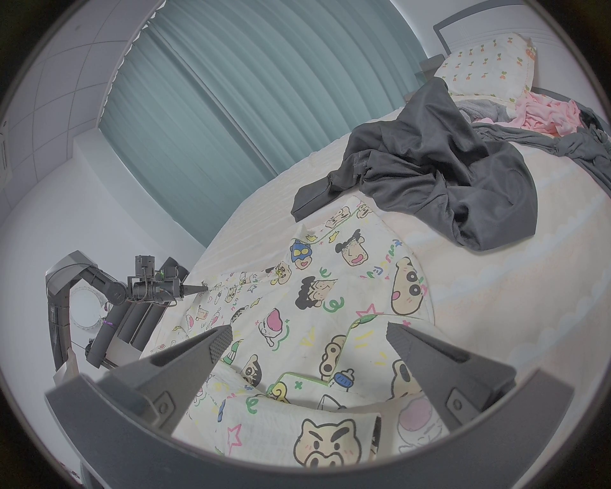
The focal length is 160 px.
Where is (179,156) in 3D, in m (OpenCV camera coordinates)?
(-1.367, -0.960, 1.386)

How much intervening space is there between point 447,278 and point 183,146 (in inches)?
83.51

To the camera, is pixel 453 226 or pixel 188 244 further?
pixel 188 244

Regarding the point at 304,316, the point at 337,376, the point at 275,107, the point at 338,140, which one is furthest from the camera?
the point at 275,107

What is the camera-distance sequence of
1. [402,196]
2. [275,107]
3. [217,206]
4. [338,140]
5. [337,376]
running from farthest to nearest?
[217,206] → [275,107] → [338,140] → [402,196] → [337,376]

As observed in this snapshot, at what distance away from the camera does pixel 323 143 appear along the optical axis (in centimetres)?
125.6

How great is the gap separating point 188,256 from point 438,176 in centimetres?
261.3

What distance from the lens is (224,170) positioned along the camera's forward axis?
1.498 metres

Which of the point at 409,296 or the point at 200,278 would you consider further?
the point at 200,278

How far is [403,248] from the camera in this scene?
0.500 feet

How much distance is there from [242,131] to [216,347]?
164.8cm

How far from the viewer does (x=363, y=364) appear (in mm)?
110

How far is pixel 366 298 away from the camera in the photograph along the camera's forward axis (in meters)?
0.161

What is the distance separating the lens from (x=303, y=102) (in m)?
1.044

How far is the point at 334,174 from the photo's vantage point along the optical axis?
0.308 metres

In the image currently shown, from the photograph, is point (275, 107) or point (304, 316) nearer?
point (304, 316)

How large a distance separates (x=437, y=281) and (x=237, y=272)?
40.6cm

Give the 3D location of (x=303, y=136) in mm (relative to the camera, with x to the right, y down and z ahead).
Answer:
(-15, -912, 1231)

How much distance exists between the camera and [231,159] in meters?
1.415

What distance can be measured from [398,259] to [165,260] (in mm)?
2514

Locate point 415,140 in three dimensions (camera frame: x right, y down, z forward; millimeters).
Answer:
(148, -141, 173)

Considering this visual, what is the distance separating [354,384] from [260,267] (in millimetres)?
291

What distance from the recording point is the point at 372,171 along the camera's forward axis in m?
0.235
